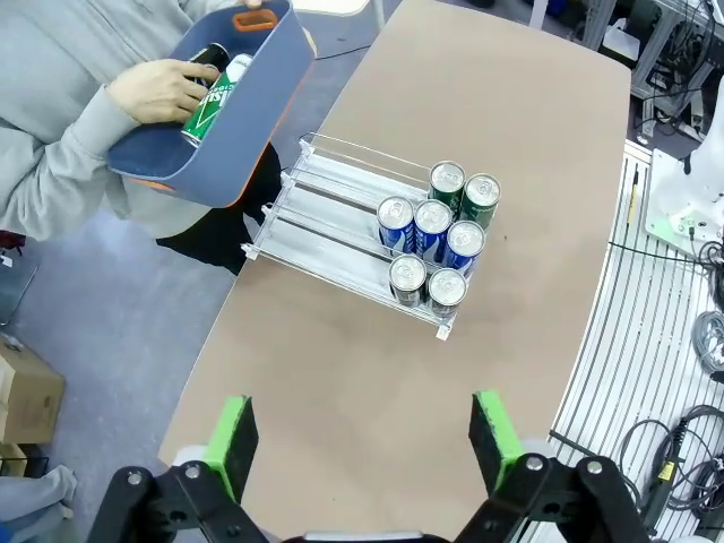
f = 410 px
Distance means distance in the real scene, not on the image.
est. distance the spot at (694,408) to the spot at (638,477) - 19.9 cm
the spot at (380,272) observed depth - 67.4 cm
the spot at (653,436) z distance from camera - 65.2 cm
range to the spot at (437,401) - 61.4 cm
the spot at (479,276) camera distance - 66.0 cm
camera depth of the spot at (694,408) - 64.4 cm
